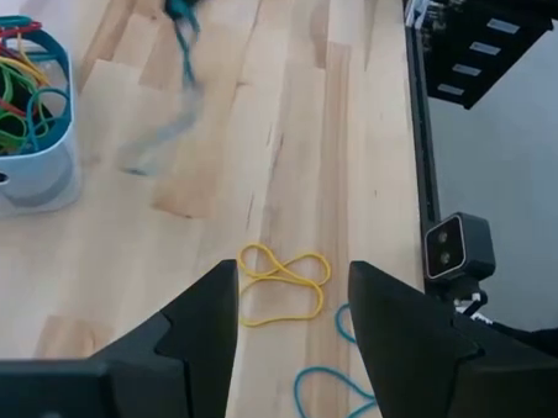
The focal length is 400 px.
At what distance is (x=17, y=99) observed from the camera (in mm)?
276

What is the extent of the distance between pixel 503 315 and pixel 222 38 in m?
1.267

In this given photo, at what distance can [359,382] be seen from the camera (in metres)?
0.284

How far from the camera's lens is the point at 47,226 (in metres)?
0.283

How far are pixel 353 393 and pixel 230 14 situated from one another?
390mm

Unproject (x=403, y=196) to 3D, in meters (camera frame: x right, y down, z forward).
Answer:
(0.113, -0.011, 0.370)

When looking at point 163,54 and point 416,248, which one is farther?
point 163,54

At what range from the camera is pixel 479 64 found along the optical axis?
641mm

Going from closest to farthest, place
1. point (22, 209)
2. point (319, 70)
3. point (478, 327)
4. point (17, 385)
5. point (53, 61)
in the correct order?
point (17, 385), point (478, 327), point (22, 209), point (53, 61), point (319, 70)

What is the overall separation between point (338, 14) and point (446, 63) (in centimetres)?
26.3

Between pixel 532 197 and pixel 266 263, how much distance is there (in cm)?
157.2

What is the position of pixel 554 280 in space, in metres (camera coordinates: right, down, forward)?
(0.937, 0.244, 1.396)

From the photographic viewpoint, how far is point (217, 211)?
0.320 meters

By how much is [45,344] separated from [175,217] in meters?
0.123

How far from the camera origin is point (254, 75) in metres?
0.399

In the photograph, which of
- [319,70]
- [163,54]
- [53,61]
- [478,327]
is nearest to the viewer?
[478,327]

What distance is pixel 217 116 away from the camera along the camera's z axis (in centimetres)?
36.5

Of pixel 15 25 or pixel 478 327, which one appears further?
pixel 15 25

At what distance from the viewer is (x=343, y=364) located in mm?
287

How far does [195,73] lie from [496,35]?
1.543ft

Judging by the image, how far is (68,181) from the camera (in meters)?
0.290

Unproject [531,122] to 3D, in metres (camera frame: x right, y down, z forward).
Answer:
(1.076, -0.369, 1.748)

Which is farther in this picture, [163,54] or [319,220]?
[163,54]
